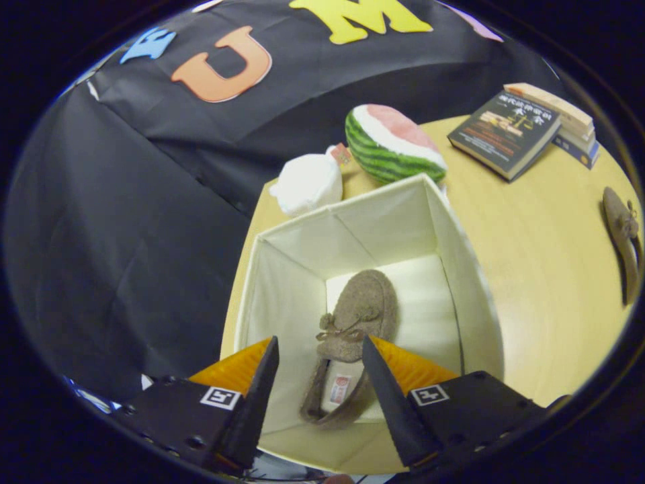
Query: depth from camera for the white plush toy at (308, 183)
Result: 38.1 cm
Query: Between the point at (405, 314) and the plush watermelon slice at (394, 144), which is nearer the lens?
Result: the point at (405, 314)
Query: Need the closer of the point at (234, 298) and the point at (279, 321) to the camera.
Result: the point at (279, 321)
